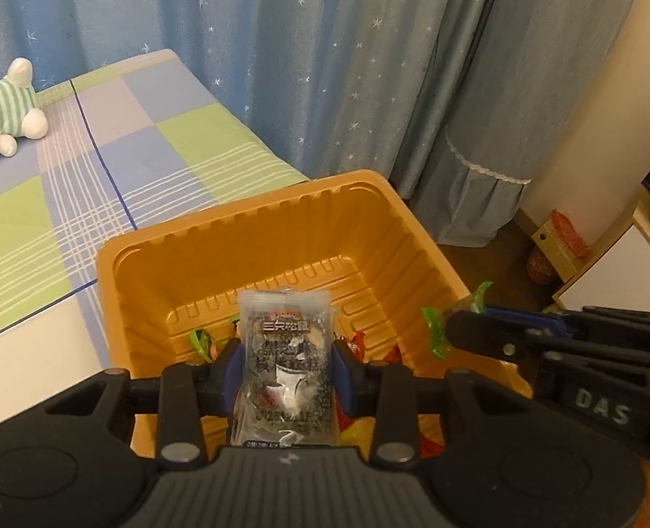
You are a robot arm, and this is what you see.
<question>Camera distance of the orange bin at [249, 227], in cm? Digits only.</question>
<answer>24.7</answer>
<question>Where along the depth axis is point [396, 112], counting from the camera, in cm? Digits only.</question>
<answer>110.6</answer>
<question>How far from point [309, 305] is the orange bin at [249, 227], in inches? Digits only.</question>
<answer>4.4</answer>
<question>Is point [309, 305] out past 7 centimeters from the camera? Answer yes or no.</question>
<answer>yes</answer>
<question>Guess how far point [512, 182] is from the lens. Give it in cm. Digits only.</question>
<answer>111.2</answer>
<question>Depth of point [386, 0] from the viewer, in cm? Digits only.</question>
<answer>81.5</answer>
